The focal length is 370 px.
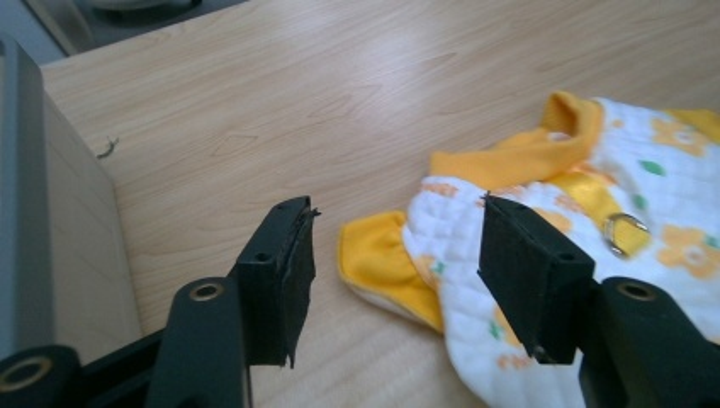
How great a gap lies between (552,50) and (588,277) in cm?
28.2

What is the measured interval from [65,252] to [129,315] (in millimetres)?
51

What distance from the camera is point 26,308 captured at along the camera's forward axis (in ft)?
0.301

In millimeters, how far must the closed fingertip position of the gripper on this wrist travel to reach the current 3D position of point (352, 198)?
103

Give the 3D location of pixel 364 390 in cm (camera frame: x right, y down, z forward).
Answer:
(0.2, 7.9, 15.5)

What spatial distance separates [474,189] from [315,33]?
0.219 m

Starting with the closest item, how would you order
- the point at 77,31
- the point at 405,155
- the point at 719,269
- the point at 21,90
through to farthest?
the point at 21,90
the point at 719,269
the point at 405,155
the point at 77,31

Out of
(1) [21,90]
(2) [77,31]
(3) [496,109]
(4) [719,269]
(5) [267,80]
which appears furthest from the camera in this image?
(2) [77,31]

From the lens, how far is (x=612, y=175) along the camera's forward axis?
0.188 m

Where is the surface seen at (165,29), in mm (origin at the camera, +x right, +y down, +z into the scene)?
(-178, -160, 337)

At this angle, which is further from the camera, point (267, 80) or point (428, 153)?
point (267, 80)

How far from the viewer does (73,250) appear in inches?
5.29

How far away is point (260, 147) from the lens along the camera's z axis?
24.2 centimetres

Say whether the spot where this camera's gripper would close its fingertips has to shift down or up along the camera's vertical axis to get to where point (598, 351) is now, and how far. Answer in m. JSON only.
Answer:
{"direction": "down", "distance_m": 0.020}

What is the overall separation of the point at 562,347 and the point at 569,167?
15.1cm

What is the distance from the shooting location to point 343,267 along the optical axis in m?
0.174

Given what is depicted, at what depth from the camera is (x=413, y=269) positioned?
0.171m

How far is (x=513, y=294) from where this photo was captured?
0.084 m

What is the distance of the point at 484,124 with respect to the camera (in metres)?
0.245

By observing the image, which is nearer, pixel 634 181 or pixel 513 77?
pixel 634 181

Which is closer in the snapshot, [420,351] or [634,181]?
[420,351]

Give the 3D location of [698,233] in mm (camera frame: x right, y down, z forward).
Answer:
(164, 15, 176)

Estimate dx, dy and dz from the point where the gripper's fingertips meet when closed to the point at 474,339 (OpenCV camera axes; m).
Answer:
(0.036, 0.048, 0.035)

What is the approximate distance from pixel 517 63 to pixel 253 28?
0.228 meters

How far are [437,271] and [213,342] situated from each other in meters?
0.126

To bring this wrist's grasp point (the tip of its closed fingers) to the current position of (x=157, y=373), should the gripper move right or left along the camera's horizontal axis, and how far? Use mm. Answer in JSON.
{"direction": "left", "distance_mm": 39}

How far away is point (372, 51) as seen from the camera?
0.300 meters
